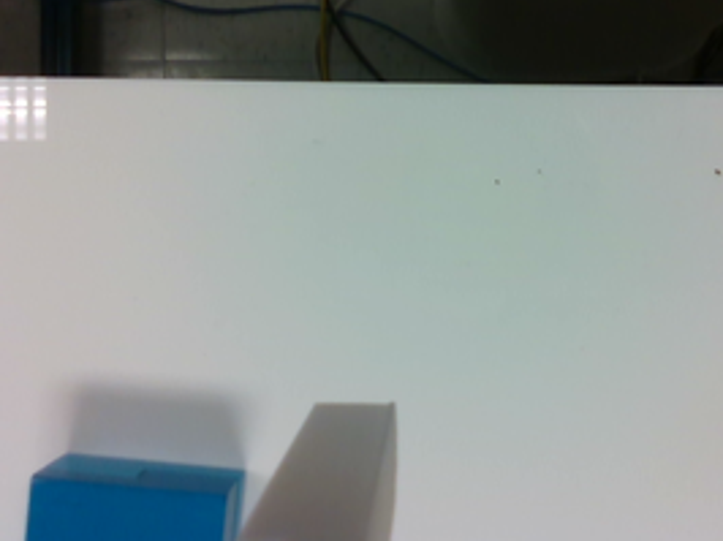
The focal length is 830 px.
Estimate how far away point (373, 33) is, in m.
1.306
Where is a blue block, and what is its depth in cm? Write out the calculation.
Location: (85, 498)
Endpoints: (31, 497), (240, 497)
Size in the image = 240 − 31 = 209 px
Real size ≈ 7.2 cm
Depth = focal length × real size / size in the image = 830 × 7.2 / 209 = 28.6 cm
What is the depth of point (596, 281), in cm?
33.1
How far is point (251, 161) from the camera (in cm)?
33.0
